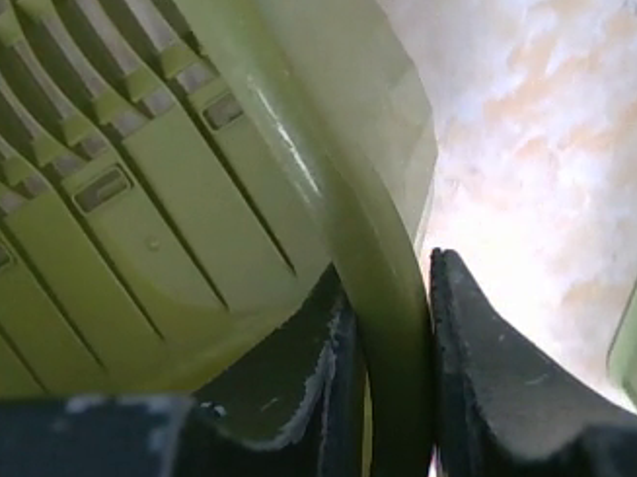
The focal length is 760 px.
**What distance is point (421, 402) from the camera at?
A) 108 mm B) 47 mm C) 164 mm D) 71 mm**
A

**Which lies at a shorter distance from the camera: point (396, 380) or point (583, 248)?
A) point (396, 380) B) point (583, 248)**
A

**Is point (581, 96) nearer the camera than point (363, 197), or is it the reverse?
A) point (581, 96) B) point (363, 197)**
B

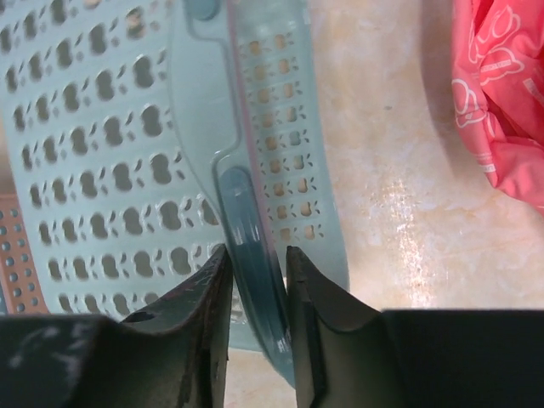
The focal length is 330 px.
**What distance is point (535, 304) from the camera at?
A) 101 mm B) 173 mm C) 296 mm D) 506 mm**
C

**Is point (210, 309) nearer the camera than point (58, 33), or is it the reverse?
A) point (210, 309) B) point (58, 33)**
A

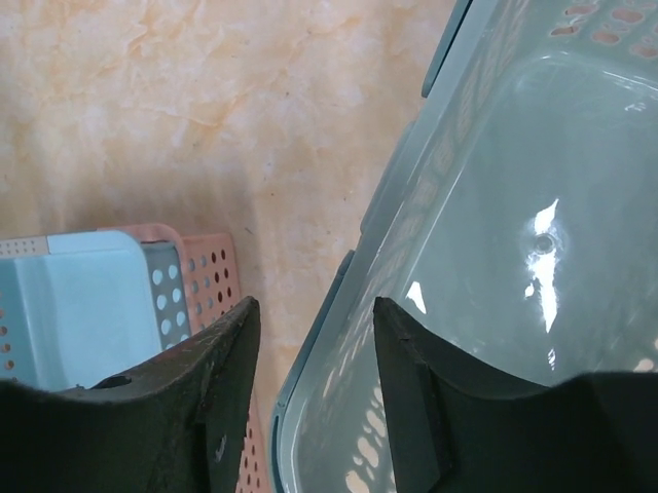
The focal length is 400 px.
**What distance is point (82, 126) from the camera at?
A) 353 mm B) 625 mm**
A

**Is point (473, 244) nearer the camera than point (137, 175), or is it the reverse?
A) point (137, 175) B) point (473, 244)**
B

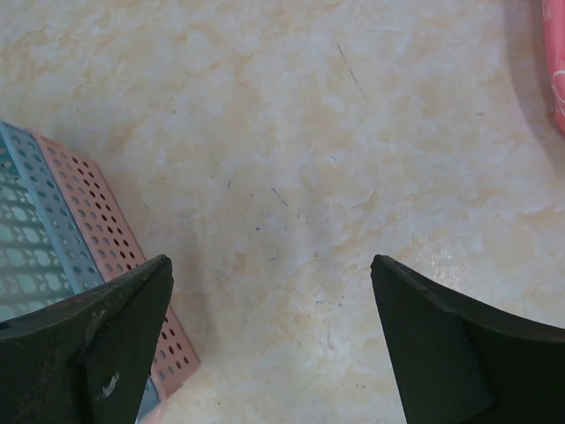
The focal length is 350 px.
**What distance is point (509, 228) from the camera at?
A) 506 mm B) 850 mm C) 301 mm**
C

